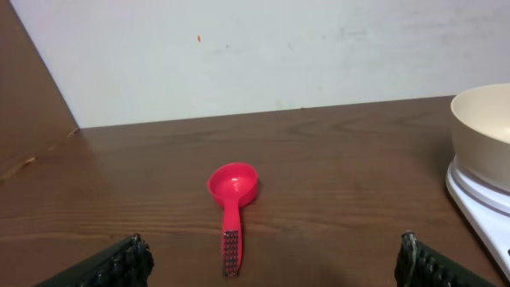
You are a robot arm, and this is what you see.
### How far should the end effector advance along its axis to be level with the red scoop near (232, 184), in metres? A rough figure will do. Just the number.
0.26

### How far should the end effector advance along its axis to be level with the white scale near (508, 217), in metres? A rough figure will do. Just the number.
0.14

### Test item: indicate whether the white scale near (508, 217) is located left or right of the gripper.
right

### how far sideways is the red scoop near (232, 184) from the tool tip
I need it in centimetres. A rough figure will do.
6 to the left

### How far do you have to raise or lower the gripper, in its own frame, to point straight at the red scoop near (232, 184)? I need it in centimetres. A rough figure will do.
13 down

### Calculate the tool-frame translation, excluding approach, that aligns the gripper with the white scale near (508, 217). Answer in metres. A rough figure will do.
0.22 to the right and 0.10 down

